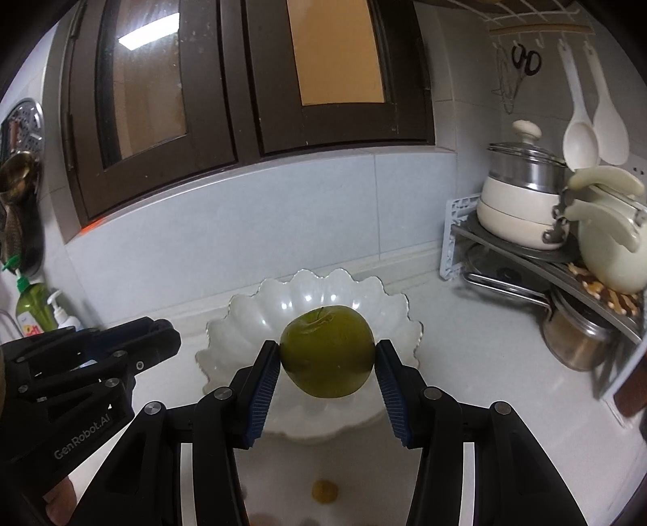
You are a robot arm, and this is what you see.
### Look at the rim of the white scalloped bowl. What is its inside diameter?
260 millimetres

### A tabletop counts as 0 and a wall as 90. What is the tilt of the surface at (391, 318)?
50 degrees

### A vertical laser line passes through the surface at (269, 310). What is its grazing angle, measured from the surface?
38 degrees

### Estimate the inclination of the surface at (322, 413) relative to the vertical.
77 degrees

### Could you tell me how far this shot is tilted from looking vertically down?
62 degrees

